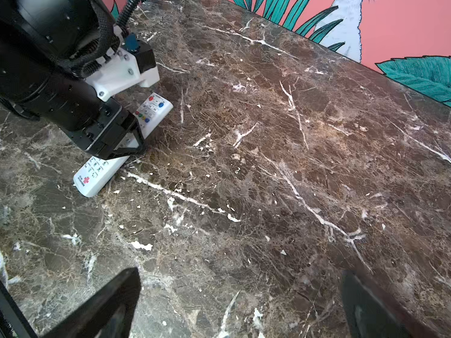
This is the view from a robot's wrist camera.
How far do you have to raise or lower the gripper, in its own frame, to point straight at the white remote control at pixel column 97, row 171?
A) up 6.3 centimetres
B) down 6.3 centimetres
B)

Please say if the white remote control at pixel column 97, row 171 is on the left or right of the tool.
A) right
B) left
B)

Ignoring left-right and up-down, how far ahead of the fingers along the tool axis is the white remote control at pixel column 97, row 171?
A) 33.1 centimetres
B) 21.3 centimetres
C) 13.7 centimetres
B)

